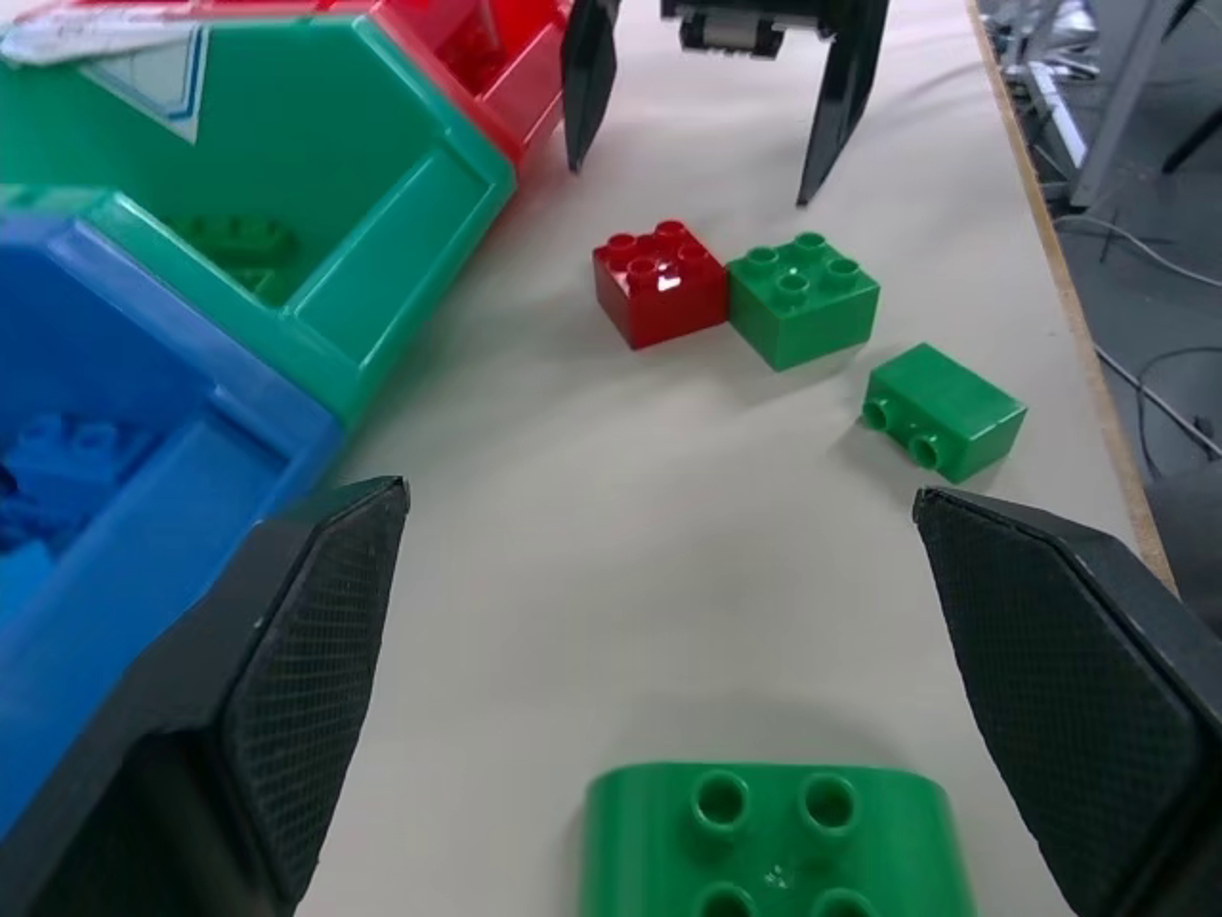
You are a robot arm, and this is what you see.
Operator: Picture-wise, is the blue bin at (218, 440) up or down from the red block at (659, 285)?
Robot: down
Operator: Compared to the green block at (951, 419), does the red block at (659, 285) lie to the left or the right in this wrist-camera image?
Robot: left
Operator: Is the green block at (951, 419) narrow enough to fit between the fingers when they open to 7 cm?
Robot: Yes.
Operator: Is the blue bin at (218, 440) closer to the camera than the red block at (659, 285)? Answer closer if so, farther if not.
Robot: closer
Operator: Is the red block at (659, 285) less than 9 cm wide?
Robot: Yes.
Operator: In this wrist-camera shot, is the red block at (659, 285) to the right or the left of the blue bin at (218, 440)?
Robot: right
